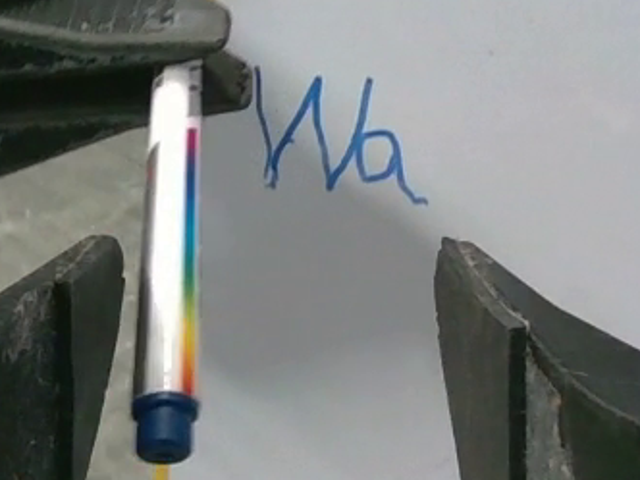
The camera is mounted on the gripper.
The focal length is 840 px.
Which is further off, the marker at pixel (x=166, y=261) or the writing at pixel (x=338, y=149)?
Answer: writing
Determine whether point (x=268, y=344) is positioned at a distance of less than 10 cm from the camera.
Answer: No
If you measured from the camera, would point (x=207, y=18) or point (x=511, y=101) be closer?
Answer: point (x=207, y=18)
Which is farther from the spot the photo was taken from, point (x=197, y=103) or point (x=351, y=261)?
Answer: point (x=351, y=261)
